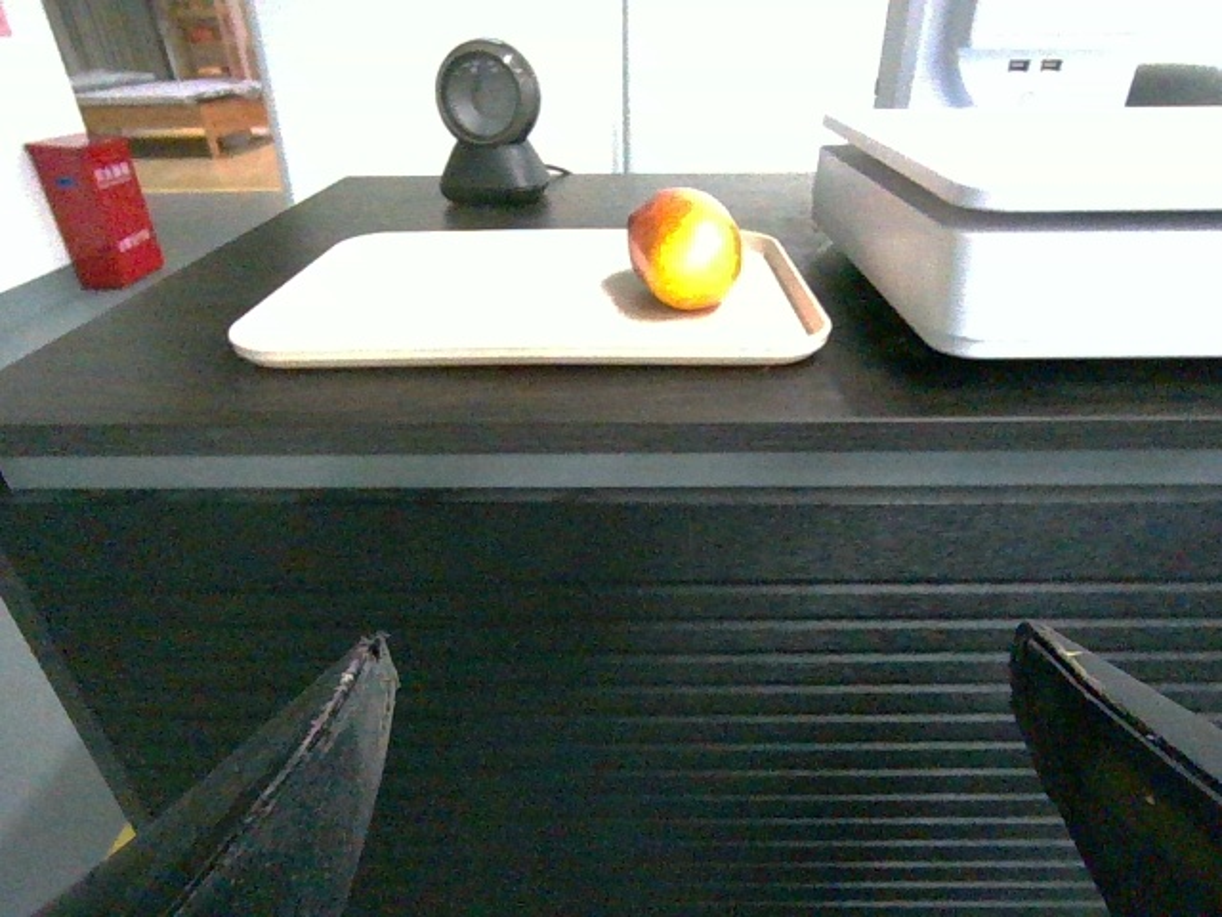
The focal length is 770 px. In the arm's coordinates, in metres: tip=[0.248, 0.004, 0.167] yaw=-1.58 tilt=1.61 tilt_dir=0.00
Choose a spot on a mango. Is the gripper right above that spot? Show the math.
Mango: pixel (686, 247)
Where the gripper would land: below the picture
Error right in the picture: about 0.023 m
Error up in the picture: about 0.336 m
Picture right, in the arm's axes = (cos(yaw), sin(yaw)) = (cos(-1.58), sin(-1.58)) = (-0.009, -1.000)
Picture up, in the arm's axes = (-sin(yaw), cos(yaw)) = (1.000, -0.009)
Move = error right * picture right + error up * picture up = 0.023 * (-0.009, -1.000) + 0.336 * (1.000, -0.009) = (0.336, -0.026) m
Target = tip + move = (0.248, 0.004) + (0.336, -0.026) = (0.584, -0.022) m
Length of the move = sqrt(0.336^2 + (-0.026)^2) = 0.337 m
Lined up (within 0.02 m)? 0.337 >= 0.02, so no
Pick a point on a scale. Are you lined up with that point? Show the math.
Scale: pixel (1030, 277)
Where the gripper would land: below the picture
Error right in the picture: about 0.157 m
Error up in the picture: about 0.238 m
Picture right, in the arm's axes = (cos(yaw), sin(yaw)) = (cos(-1.58), sin(-1.58)) = (-0.009, -1.000)
Picture up, in the arm's axes = (-sin(yaw), cos(yaw)) = (1.000, -0.009)
Move = error right * picture right + error up * picture up = 0.157 * (-0.009, -1.000) + 0.238 * (1.000, -0.009) = (0.237, -0.159) m
Target = tip + move = (0.248, 0.004) + (0.237, -0.159) = (0.485, -0.155) m
Length of the move = sqrt(0.237^2 + (-0.159)^2) = 0.285 m
Lined up (within 0.02 m)? 0.285 >= 0.02, so no
